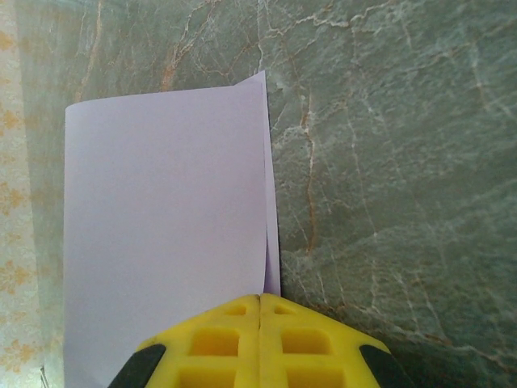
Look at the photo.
Operator: Is the paper seen at column 167, row 226 less than 3 cm away from the gripper tips or not?
Robot: No
